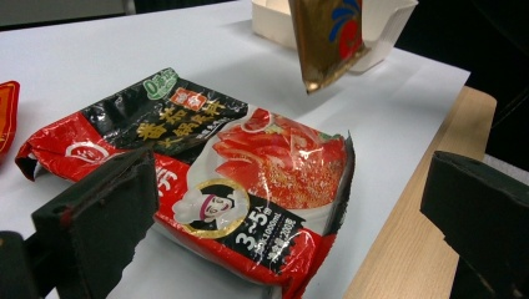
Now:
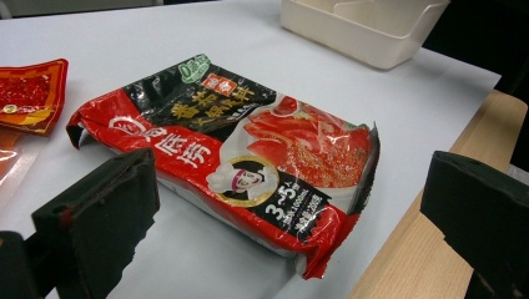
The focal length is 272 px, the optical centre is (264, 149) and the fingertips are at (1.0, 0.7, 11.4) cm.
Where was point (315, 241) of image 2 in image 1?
[289, 270]
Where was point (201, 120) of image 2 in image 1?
[168, 140]
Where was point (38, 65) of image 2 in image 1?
out of view
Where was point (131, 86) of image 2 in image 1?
[90, 108]
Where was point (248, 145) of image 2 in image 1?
[217, 166]
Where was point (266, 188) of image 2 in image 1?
[236, 215]
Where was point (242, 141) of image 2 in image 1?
[211, 163]
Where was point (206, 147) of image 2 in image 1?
[172, 172]
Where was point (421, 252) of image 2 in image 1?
[402, 262]
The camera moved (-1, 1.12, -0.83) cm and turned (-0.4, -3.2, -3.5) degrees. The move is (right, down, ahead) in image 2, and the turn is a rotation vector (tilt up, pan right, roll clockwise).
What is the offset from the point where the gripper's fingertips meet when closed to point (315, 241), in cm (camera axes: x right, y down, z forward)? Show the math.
Match in image 1: (289, 270)
Lens distortion: small
Without the rotation = (289, 270) rotated by (0.4, 3.2, 3.5) degrees = (297, 270)
Disparity in y = 270 - 241 = 29 px
Pixels from centre = 270 - 149 = 121 px
Depth = (focal length * move down - pixels from centre * move ahead) / disparity = (272 * 1.12 - 121 * (-0.83)) / 29 = (304.64 - (-100.43)) / 29 = 405.07 / 29 = 14.0 cm
Right of the camera = (x - centre x) * depth / focal length = (315 - 264) * 14.0 / 272 = 2.6 cm
Down from the camera = (y - centre y) * depth / focal length = (241 - 149) * 14.0 / 272 = 4.7 cm
Offset = (right, down, depth) - fingertips = (2.6, 4.7, 14.0) - (1.0, 0.7, 11.4) = (1.6, 4.0, 2.6) cm
Between the fingers? no
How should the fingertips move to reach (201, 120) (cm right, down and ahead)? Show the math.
Match in image 1: (168, 140)
Lens distortion: small
Without the rotation = (168, 140) rotated by (0.4, 3.2, 3.5) degrees = (186, 133)
Disparity in x = 186 - 201 = -15 px
Pixels from centre = 186 - 264 = -78 px
Depth = (focal length * move right - pixels from centre * move ahead) / disparity = (272 * (-1) - (-78) * (-0.83)) / (-15) = (-272 - 64.74) / (-15) = -336.74 / (-15) = 22.4 cm
Right of the camera = (x - centre x) * depth / focal length = (201 - 264) * 22.4 / 272 = -5.2 cm
Down from the camera = (y - centre y) * depth / focal length = (120 - 149) * 22.4 / 272 = -2.4 cm
Offset = (right, down, depth) - fingertips = (-5.2, -2.4, 22.4) - (1.0, 0.7, 11.4) = (-6.2, -3.1, 11.0) cm
Between the fingers? no
